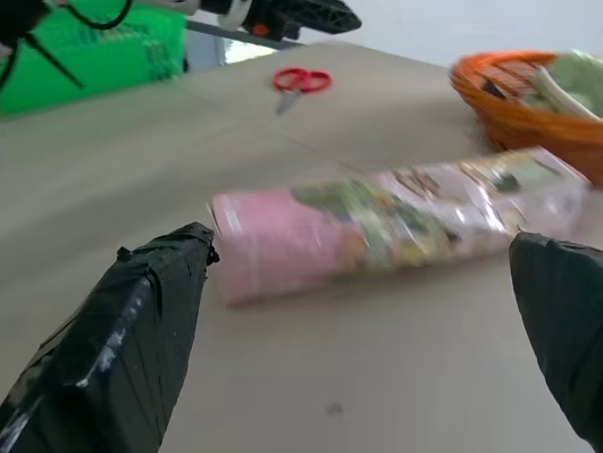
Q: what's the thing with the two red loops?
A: it's a pair of scissors with red handles.
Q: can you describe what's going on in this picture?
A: a gripper with two black-wrapped fingers is open over a pale table, with a long, shiny pink printed package lying just beyond it. farther back there are red-handled scissors, an orange woven basket with some things in it, and a bright green container. part of another dark robotic-looking device pokes in at the top.
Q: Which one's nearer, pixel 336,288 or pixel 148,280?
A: Pixel 148,280 is nearer.
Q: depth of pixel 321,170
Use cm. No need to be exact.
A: 40 centimetres from the camera.
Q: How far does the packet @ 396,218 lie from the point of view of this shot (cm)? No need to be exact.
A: The packet @ 396,218 sits about 26 centimetres away.
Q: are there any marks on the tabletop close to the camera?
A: yes, there's a small dark spot on the pale surface between the gripper fingers.
